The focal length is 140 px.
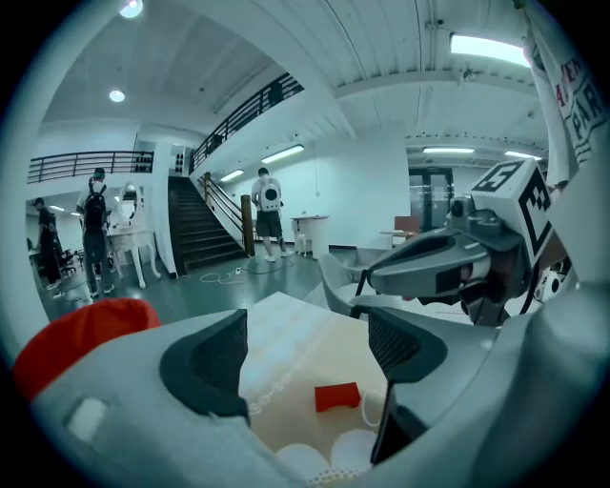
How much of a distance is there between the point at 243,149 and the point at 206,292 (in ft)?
10.22

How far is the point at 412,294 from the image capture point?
102 mm

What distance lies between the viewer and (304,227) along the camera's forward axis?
108.71 inches

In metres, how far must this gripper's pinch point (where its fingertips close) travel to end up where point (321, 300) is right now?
1.25

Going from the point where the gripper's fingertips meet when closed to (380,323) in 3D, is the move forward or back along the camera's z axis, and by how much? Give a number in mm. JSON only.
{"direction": "back", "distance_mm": 28}

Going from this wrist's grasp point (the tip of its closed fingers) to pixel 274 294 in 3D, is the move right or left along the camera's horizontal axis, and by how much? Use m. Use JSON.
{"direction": "left", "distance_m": 0.128}

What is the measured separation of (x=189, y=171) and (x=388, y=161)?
6.79m

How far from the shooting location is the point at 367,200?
9.010 feet

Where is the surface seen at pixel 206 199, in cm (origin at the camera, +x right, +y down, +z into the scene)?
(-297.1, -118.4, 364.0)

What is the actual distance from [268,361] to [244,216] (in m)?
2.82

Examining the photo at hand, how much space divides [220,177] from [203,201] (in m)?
1.20

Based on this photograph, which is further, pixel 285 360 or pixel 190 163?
pixel 190 163

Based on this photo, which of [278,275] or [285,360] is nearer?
[285,360]

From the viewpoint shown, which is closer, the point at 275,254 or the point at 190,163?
the point at 275,254

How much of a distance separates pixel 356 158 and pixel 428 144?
188.0 cm

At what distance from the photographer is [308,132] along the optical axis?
8.715ft

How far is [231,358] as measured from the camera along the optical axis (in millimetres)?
53

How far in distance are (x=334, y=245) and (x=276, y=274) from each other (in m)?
1.74

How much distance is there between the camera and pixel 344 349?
0.25m

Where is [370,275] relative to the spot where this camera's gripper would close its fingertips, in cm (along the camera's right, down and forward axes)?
(5.2, -1.9, 1.8)

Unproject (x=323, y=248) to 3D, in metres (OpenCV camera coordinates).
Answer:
(0.278, 0.145, 2.471)

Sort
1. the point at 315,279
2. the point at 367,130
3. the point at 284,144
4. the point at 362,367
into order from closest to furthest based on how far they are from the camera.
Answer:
the point at 362,367, the point at 315,279, the point at 367,130, the point at 284,144

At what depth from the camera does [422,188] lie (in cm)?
391.8

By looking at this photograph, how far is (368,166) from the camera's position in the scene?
102.40 inches

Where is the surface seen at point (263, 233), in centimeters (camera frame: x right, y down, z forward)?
(-76.3, -10.3, 243.1)

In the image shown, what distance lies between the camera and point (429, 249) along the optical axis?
5.00 inches

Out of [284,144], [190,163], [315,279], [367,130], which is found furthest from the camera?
[190,163]
